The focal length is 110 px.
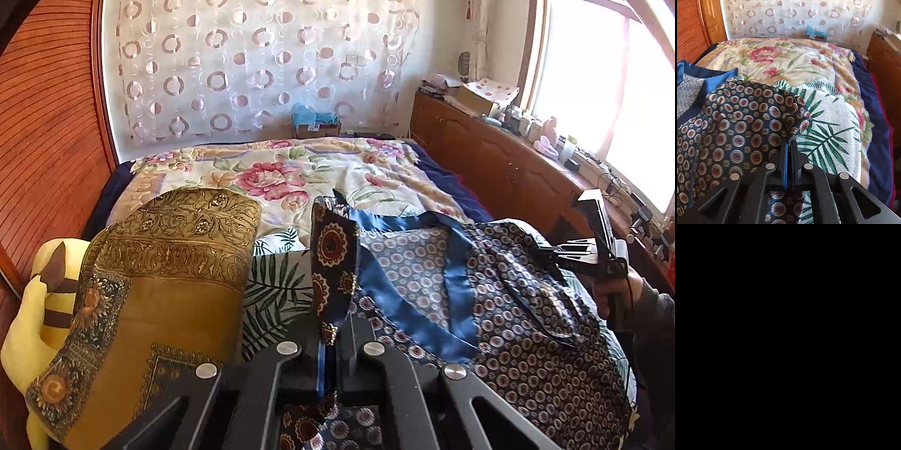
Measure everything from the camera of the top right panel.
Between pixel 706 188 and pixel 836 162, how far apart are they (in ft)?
0.503

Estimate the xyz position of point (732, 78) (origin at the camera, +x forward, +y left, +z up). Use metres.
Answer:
(0.191, 0.104, 0.062)

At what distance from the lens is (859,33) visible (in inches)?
45.71

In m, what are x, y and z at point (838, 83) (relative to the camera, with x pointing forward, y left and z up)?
(0.628, -0.286, 0.169)

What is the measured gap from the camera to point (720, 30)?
141.4 centimetres

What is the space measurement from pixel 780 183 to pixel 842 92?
614 mm

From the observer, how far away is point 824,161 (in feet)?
0.392

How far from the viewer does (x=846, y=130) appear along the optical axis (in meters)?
0.141

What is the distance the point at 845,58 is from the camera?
820mm

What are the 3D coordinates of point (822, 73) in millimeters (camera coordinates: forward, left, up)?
(672, -204, 237)

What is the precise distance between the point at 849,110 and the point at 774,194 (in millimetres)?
151

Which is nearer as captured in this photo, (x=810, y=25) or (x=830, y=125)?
(x=830, y=125)

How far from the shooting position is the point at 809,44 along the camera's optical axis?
920 mm

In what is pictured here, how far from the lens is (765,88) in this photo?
176 mm

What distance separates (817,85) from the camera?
593 mm

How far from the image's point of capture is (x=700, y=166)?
100 mm

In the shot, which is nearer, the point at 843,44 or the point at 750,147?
the point at 750,147

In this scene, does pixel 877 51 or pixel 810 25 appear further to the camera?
pixel 810 25

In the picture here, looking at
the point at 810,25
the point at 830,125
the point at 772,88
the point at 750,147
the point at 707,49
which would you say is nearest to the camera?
the point at 750,147

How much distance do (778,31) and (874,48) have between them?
1.422m

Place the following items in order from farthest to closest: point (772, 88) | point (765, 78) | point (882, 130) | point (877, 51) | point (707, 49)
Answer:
1. point (877, 51)
2. point (707, 49)
3. point (765, 78)
4. point (882, 130)
5. point (772, 88)

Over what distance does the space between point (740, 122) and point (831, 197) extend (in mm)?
130

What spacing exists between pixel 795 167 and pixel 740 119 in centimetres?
9.9
